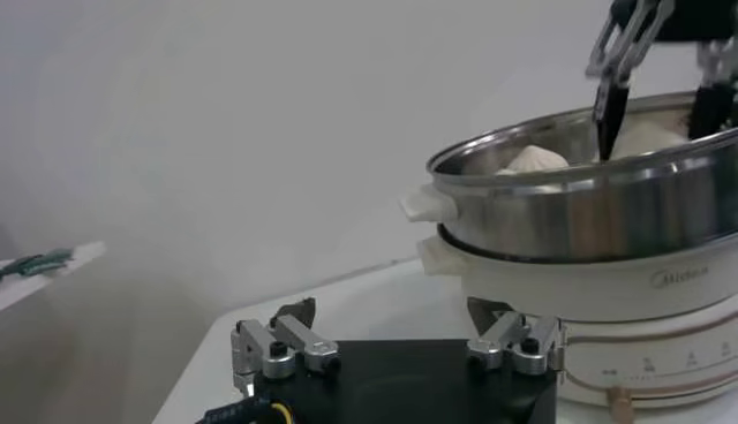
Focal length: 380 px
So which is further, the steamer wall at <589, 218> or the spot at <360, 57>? The spot at <360, 57>
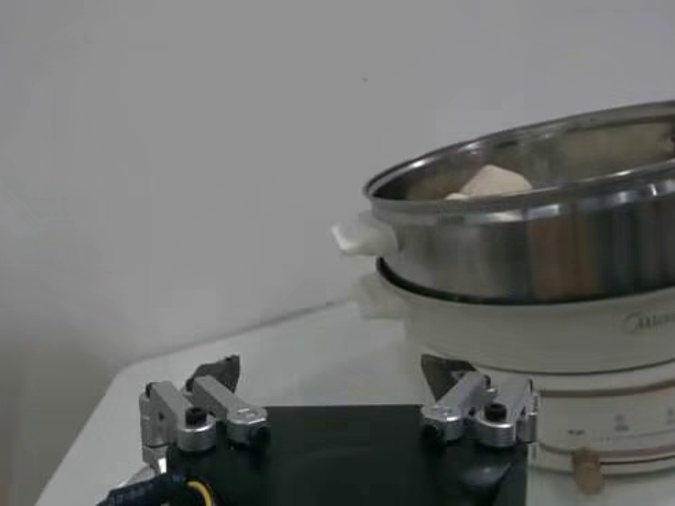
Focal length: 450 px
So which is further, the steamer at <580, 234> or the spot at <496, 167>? The spot at <496, 167>
